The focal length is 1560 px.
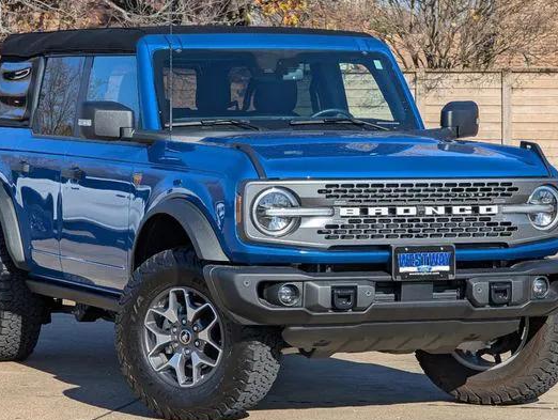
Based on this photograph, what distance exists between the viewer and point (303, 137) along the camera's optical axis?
7.66 meters

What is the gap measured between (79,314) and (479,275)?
2.84 m

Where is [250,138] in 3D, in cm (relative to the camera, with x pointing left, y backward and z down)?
(14, -760, -35)

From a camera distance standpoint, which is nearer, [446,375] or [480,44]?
[446,375]

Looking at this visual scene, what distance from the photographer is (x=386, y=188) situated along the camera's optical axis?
7039 mm

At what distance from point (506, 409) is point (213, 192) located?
1.96 metres

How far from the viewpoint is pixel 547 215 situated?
7479mm

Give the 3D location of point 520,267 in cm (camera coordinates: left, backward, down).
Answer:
(-113, -730, 27)

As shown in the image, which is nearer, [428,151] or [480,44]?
[428,151]

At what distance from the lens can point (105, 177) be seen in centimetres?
815

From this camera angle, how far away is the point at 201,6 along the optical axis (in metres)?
23.6

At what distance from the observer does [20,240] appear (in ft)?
30.0

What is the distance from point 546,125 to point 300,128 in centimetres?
1476

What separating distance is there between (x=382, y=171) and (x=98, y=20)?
685 inches

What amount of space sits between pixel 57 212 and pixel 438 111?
1449 cm

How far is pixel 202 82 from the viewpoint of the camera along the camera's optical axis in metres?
8.30

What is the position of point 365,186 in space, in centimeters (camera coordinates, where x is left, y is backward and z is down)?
(-39, -699, -11)

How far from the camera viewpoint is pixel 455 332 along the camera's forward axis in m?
7.18

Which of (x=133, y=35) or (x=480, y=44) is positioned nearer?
(x=133, y=35)

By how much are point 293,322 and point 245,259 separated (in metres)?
0.35

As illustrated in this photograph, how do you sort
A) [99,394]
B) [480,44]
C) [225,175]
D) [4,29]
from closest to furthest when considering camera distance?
[225,175] → [99,394] → [4,29] → [480,44]

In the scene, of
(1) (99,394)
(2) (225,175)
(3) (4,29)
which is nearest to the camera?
(2) (225,175)

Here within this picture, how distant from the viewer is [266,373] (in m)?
7.04
